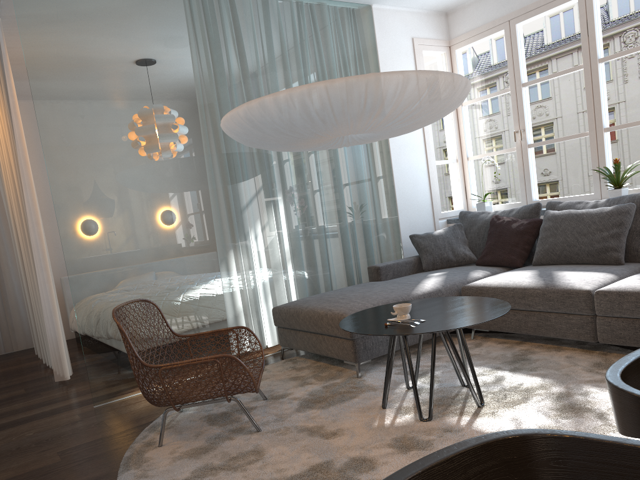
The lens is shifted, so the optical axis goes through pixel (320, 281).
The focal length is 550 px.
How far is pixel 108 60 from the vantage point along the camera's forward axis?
3.64 meters

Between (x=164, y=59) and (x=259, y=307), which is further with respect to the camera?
(x=259, y=307)

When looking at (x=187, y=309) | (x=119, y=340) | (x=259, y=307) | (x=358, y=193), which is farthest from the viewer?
(x=358, y=193)

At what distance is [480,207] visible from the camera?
518cm

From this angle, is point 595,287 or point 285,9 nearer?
point 595,287

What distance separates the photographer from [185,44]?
3.93m

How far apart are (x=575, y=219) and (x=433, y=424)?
2.15 m

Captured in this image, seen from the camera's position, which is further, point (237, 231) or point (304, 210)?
point (304, 210)

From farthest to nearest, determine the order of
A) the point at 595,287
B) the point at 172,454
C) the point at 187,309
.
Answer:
the point at 187,309 → the point at 595,287 → the point at 172,454

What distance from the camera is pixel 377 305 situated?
3.52 m

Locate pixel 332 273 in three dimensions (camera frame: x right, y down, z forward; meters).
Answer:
(0.11, -0.07, 4.69)

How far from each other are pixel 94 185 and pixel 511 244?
3027 millimetres

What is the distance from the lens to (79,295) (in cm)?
357

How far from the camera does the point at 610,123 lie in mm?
56159

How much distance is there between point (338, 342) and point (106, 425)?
1.46 meters

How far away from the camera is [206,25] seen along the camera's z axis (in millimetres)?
4019

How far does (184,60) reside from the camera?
3930mm

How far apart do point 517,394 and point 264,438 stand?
4.17 ft

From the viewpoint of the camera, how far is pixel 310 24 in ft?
14.8

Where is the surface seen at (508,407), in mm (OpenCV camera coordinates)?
(890, 594, 2611)

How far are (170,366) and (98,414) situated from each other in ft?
3.87

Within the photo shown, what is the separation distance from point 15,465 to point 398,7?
15.3 ft

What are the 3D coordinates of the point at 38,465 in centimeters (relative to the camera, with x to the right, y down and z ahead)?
(-141, 92, 276)
